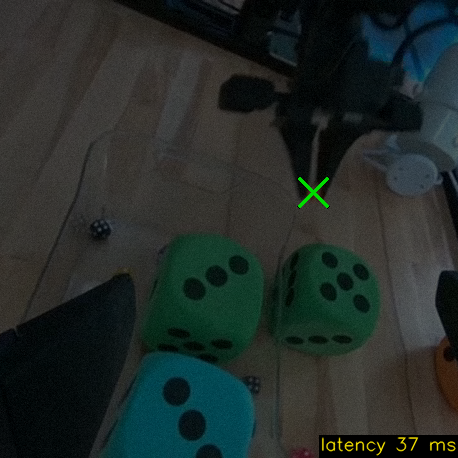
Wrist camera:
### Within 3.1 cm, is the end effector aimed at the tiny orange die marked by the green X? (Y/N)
N.

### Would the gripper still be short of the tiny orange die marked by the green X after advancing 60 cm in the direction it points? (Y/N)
N.

